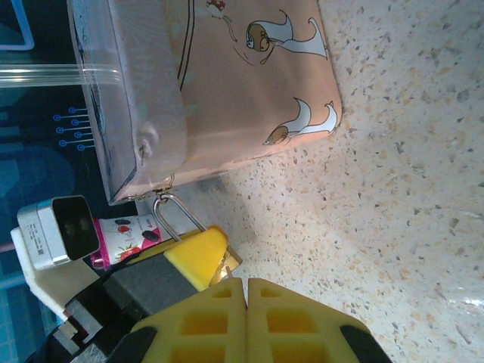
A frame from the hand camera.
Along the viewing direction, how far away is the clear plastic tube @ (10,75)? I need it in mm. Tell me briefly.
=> 732 millimeters, roughly.
